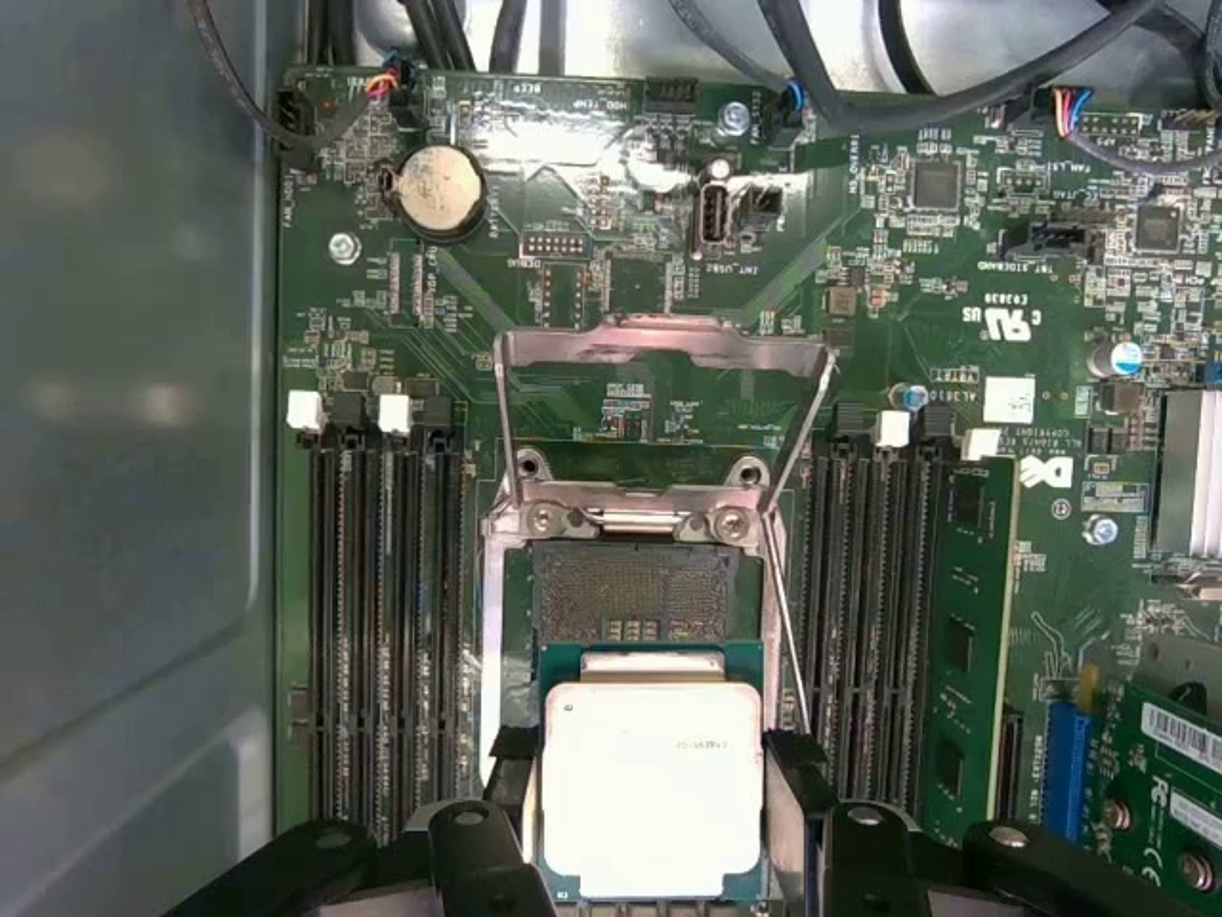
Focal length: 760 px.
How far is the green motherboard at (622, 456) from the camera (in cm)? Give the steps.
Actual size ~ 22.7 cm
Endpoints: (278, 454), (1159, 460)
Size in pixels = sqrt((1159 - 278)**2 + (460 - 454)**2) = 881 px
Distance = focal length * actual size / size in pixels = 760 * 22.7 / 881 = 19.6 cm
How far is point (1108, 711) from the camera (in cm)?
18.1
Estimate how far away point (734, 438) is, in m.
0.19
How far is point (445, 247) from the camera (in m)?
0.19
